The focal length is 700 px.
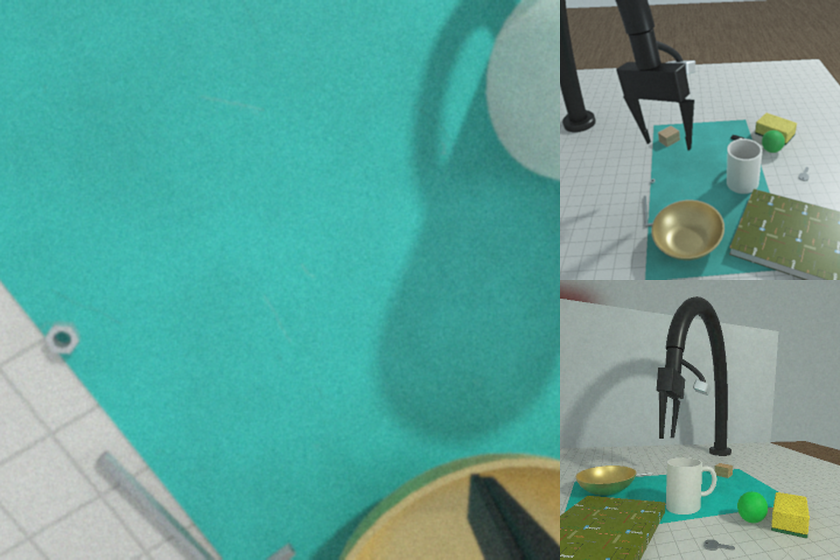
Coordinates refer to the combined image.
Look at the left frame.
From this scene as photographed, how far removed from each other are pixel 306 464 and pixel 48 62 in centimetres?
17.2

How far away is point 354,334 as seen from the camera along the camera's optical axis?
10.31 inches

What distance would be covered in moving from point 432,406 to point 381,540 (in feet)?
0.198

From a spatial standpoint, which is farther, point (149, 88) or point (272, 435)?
point (272, 435)

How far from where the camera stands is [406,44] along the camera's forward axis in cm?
23.5

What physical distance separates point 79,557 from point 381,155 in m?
0.191

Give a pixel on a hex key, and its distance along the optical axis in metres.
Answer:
[165, 515], 0.266 metres

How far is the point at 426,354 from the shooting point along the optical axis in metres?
0.269

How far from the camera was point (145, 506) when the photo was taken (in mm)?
263

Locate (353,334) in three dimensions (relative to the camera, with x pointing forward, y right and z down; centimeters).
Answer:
(26.2, 2.8, 2.1)

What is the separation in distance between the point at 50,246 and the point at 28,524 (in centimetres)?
10.9

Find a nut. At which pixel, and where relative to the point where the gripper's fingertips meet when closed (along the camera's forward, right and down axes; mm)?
(63,346), offset (103, -65, -21)

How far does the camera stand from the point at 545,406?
0.284 m

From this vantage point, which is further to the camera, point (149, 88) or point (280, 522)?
point (280, 522)

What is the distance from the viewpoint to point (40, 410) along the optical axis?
253mm

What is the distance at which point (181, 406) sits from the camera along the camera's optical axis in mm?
259

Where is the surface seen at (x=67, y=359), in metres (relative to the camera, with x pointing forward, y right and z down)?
(0.248, -0.075, 0.028)

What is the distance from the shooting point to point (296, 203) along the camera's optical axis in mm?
244
